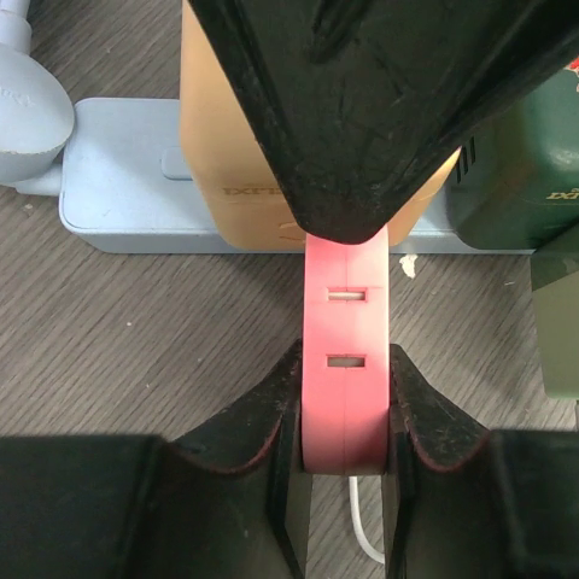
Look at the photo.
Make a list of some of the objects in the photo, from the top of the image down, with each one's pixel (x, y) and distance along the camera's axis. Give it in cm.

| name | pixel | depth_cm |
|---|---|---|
| white cable | [50, 183] | 15.4 |
| light blue power strip | [128, 187] | 15.2 |
| beige power adapter | [241, 193] | 10.9 |

